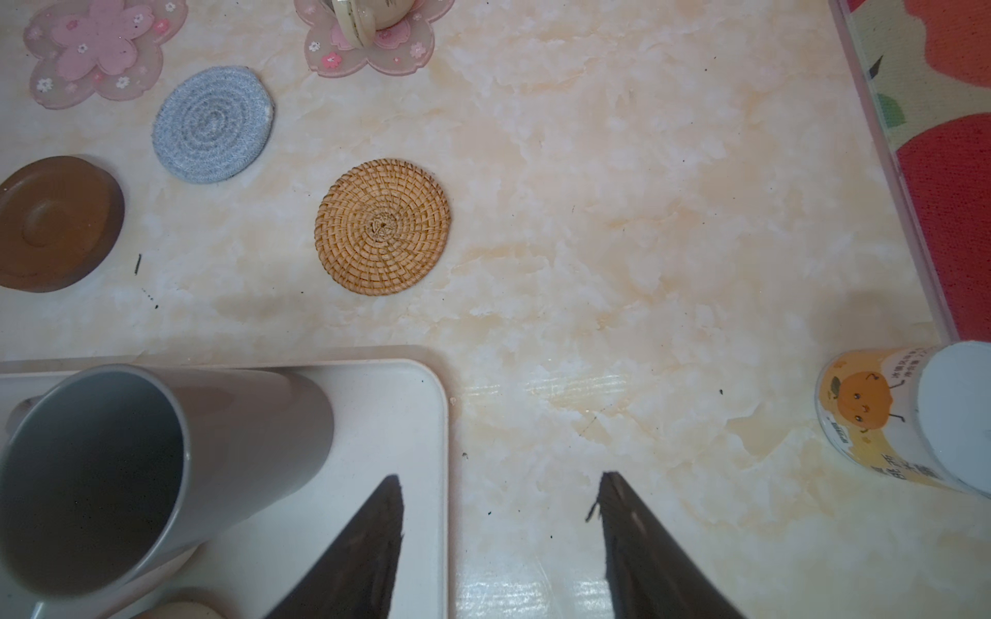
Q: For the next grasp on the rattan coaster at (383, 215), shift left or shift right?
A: left
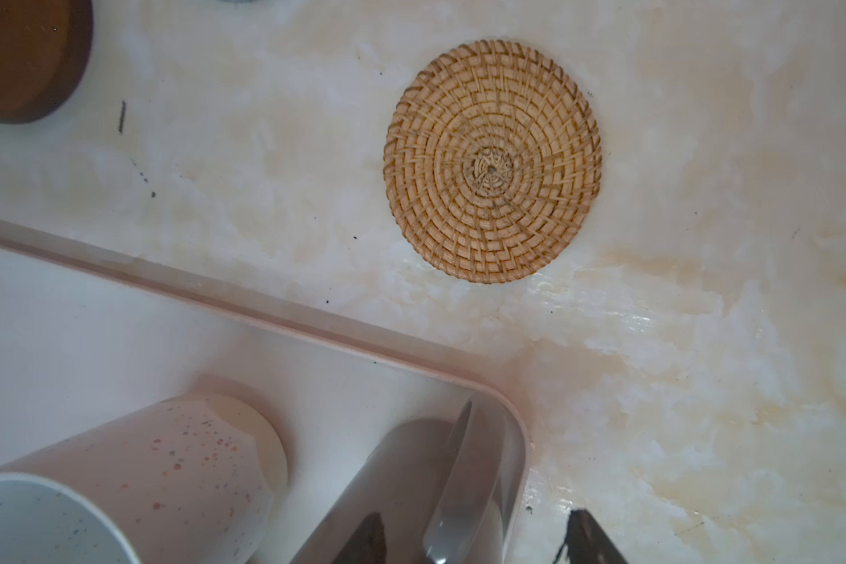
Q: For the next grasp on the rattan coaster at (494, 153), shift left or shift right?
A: right
